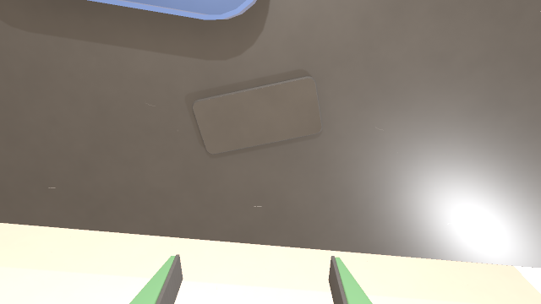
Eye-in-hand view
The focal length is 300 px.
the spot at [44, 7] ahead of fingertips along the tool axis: 0.236 meters.
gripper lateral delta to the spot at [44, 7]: 0.234 meters left.
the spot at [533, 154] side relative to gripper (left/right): Right.
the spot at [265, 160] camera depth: 0.392 meters.
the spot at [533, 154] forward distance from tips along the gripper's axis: 0.242 meters.
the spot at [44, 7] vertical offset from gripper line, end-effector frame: 0.129 meters up.
